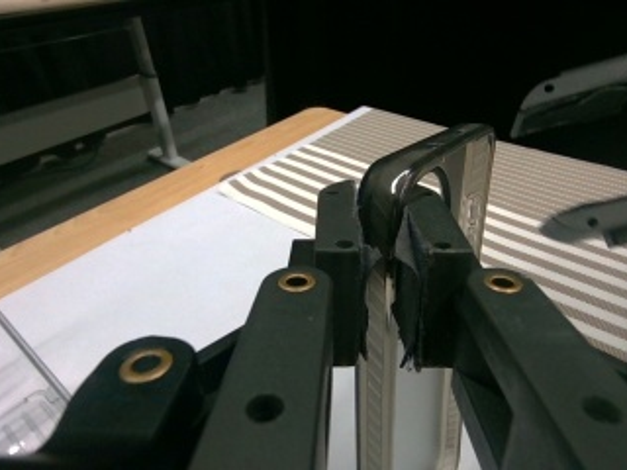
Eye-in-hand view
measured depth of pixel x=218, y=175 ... 52.7 cm
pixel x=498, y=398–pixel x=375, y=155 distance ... 46.5 cm
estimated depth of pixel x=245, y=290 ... 34.5 cm
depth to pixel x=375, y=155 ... 51.7 cm
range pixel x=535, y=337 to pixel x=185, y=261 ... 34.7 cm
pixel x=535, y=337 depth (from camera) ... 6.1 cm
